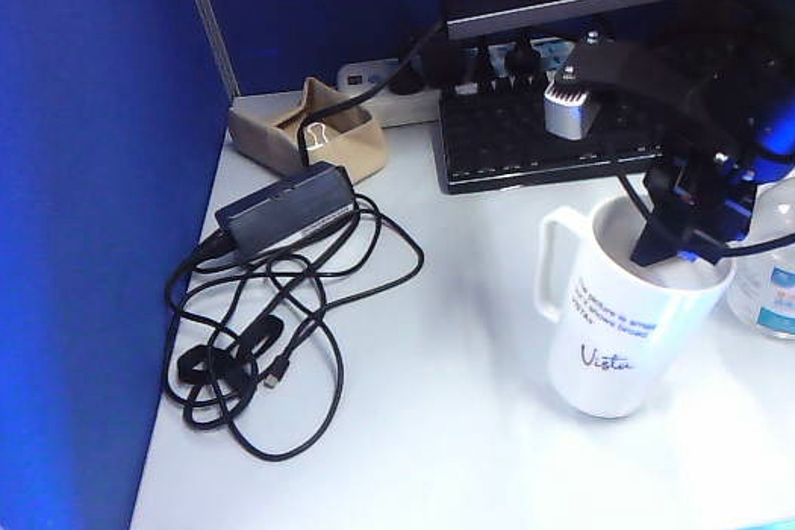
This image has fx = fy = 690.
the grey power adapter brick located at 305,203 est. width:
4cm
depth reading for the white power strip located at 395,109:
73cm
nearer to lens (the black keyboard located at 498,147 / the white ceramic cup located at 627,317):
the white ceramic cup
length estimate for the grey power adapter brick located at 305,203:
11cm
